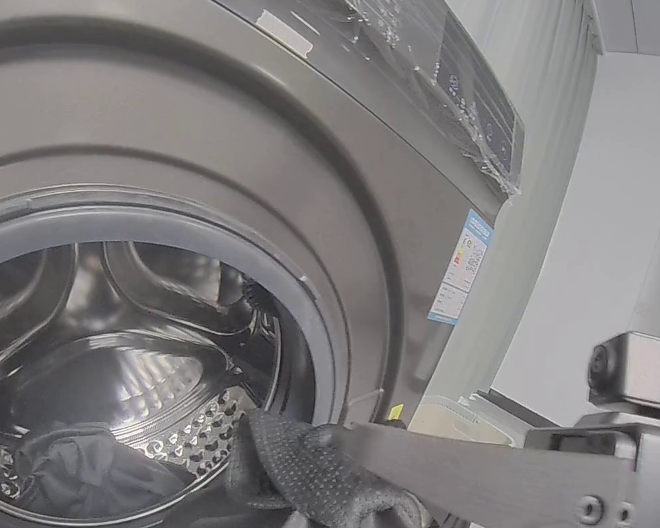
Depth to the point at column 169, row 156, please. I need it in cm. 15.5 centimetres
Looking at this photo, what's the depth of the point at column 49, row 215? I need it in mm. 122 millimetres
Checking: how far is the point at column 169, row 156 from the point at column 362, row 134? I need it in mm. 109 millimetres
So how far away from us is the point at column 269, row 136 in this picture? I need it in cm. 18.0 centimetres
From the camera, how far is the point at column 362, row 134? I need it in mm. 203 millimetres
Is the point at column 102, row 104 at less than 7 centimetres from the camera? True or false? False
